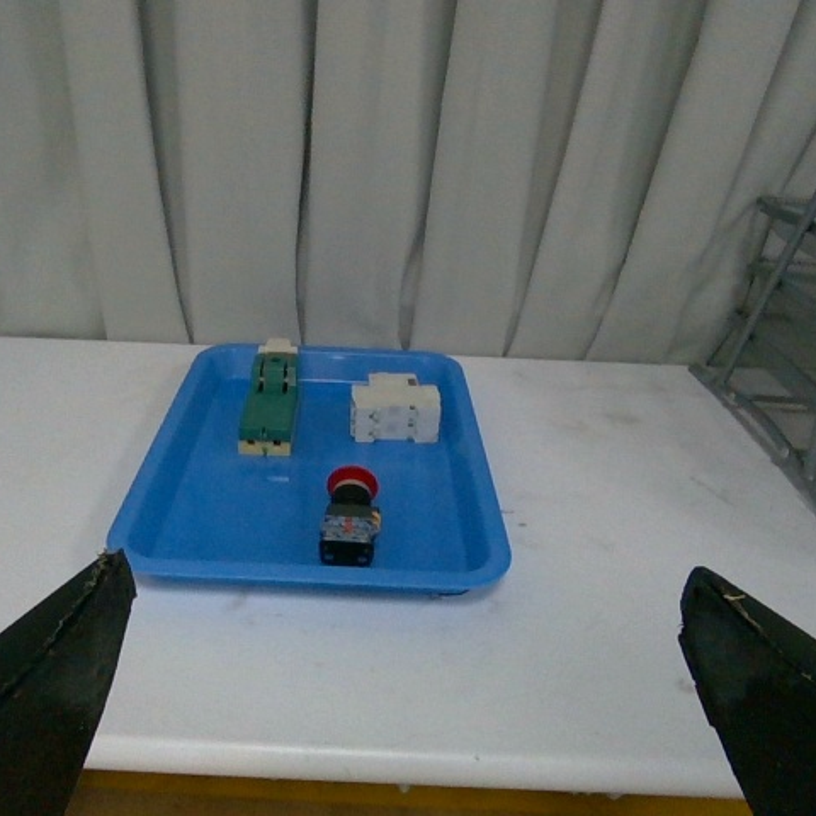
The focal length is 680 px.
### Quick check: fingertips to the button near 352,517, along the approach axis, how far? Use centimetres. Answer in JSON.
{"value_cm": 29.0}

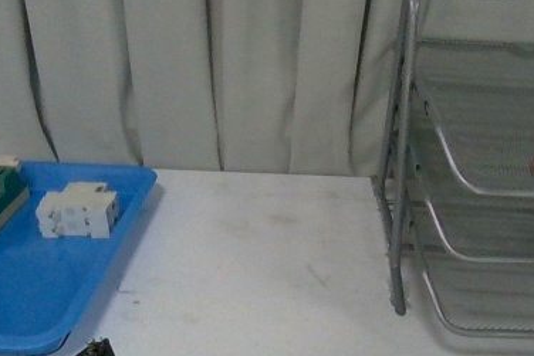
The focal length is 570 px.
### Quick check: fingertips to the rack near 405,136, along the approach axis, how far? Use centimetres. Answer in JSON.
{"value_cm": 39.2}

